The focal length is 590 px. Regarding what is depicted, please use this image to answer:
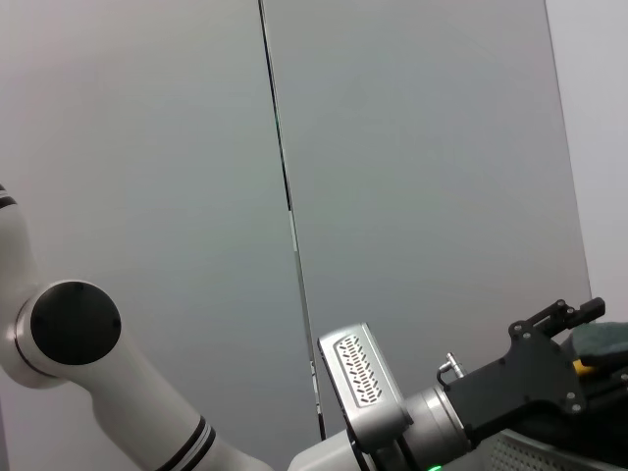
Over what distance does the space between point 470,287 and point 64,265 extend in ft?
1.69

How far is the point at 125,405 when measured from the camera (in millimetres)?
435

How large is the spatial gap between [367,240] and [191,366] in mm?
273

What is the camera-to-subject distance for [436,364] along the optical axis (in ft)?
2.54

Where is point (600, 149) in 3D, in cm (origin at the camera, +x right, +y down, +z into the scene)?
(36.2, -11.4, 77.7)

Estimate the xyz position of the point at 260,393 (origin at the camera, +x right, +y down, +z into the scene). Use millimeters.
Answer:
(-75, 195, 743)

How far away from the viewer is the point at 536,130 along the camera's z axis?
82.3 cm

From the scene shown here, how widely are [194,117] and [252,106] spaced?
76 millimetres

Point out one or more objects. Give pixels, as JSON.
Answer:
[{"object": "orange-and-dark-grey plush towel", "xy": [600, 342]}]

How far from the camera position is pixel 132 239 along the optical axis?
0.74 m

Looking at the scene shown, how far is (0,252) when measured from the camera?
16.78 inches

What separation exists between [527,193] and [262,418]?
459 mm

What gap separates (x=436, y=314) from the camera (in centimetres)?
78.0

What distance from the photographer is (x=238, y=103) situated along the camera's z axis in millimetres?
774

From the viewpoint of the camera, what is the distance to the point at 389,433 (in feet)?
1.31
